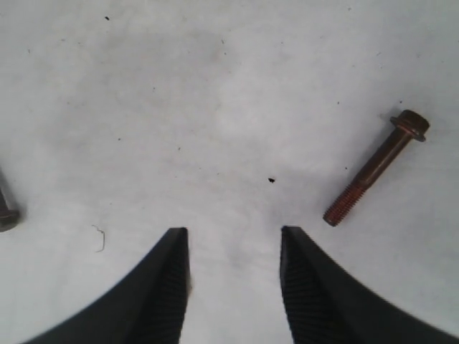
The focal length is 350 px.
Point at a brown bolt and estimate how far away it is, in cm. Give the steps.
Pixel: (377, 166)
Opposite edges: (332, 202), (421, 116)
Size in pixels = √((421 − 332)² + (202 − 116)²) = 124 px
Actual size ≈ 6.5 cm
Depth = focal length × actual size ÷ size in pixels = 350 × 6.5 ÷ 124 = 18.3 cm
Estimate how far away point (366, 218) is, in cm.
20.3
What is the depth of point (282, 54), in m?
0.215
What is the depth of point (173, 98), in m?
0.230
